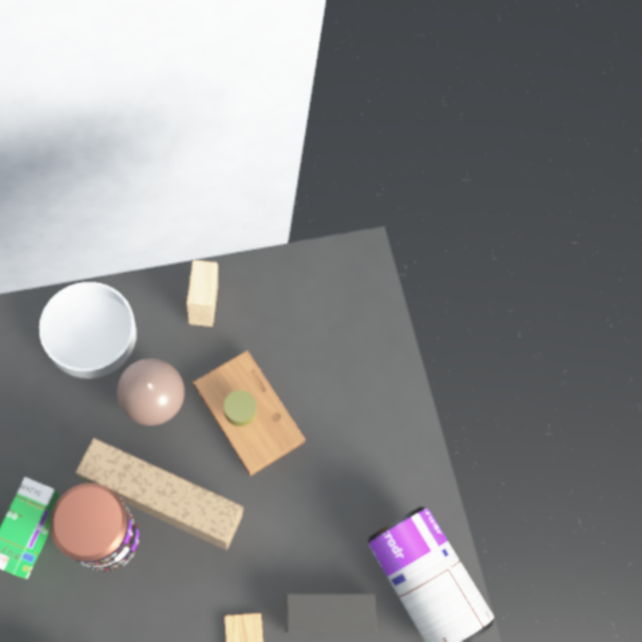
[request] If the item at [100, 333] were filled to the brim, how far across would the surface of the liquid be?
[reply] Around 0.093 m
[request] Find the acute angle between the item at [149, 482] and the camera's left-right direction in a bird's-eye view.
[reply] Around 23°
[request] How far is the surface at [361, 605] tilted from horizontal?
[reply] Around 0°
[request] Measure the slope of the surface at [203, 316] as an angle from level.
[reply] Around 90°
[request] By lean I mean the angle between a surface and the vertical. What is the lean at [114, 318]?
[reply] Around 90°
